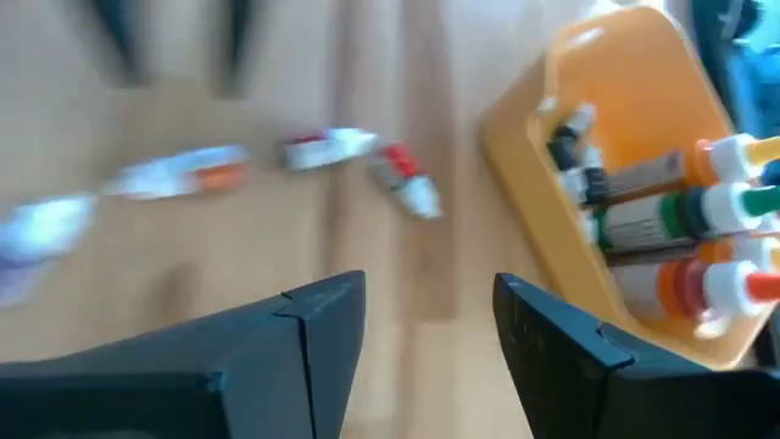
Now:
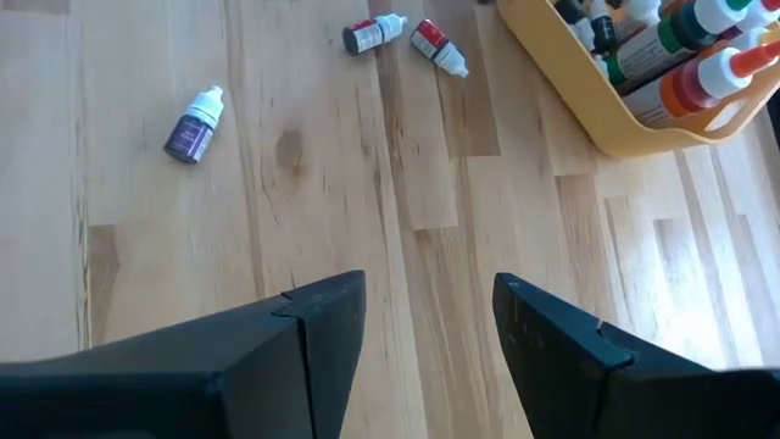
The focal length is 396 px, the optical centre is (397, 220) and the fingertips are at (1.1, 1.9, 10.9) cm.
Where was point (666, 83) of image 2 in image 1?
[664, 277]
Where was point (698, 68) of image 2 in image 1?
[706, 273]
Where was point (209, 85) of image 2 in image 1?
[59, 194]
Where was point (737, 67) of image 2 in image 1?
[753, 290]
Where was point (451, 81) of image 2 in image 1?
[415, 222]
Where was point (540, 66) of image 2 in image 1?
[522, 215]
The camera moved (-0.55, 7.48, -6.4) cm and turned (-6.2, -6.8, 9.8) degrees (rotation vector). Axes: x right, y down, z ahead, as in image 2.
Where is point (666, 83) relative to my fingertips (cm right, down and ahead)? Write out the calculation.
In image 1: (664, 277)
Lens distortion: small
With the camera's turn undone = (664, 277) rotated by (6.2, 6.8, -9.8) degrees = (740, 183)
Parallax in y = 183 - 83 = 100 px
Pixels from centre = 183 - 220 = -37 px
Depth = (focal length * move down - pixels from centre * move ahead) / parallax = (396 * 7.48 - (-37) * (-6.4)) / 100 = (2962.08 - 236.8) / 100 = 2725.28 / 100 = 27.3 cm
Right of the camera: about 18.8 cm
Down from the camera: about -9.6 cm
From the fingertips = (right, down, depth) - fingertips = (18.8, -9.6, 27.3) - (1.1, 1.9, 10.9) = (17.7, -11.5, 16.4) cm
If I closed now, would that point be between the fingertips? no
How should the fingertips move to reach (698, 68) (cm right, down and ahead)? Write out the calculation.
In image 1: (706, 273)
Lens distortion: small
With the camera's turn undone = (706, 273) rotated by (6.2, 6.8, -9.8) degrees = (790, 170)
Parallax in y = 170 - 68 = 102 px
Pixels from centre = 170 - 220 = -50 px
Depth = (focal length * move down - pixels from centre * move ahead) / parallax = (396 * 7.48 - (-50) * (-6.4)) / 102 = (2962.08 - 320) / 102 = 2642.08 / 102 = 25.9 cm
Right of the camera: about 20.0 cm
Down from the camera: about -10.1 cm
From the fingertips = (right, down, depth) - fingertips = (20.0, -10.1, 25.9) - (1.1, 1.9, 10.9) = (18.9, -12.0, 15.0) cm
If I closed now, would that point be between the fingertips? no
